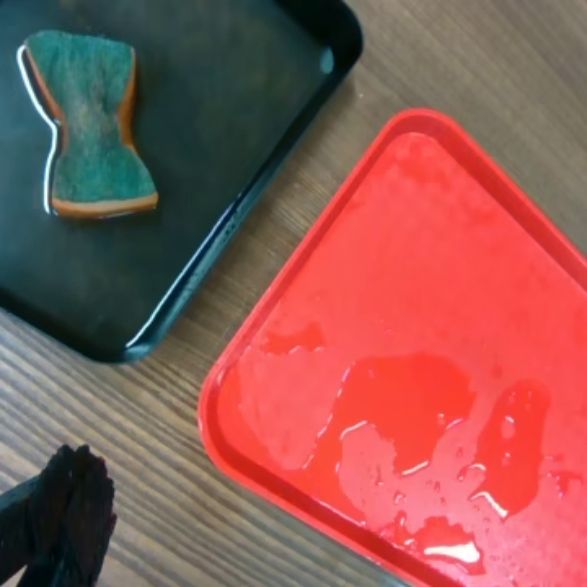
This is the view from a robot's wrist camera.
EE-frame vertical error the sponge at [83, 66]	2 in up
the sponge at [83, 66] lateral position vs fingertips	6 in to the left
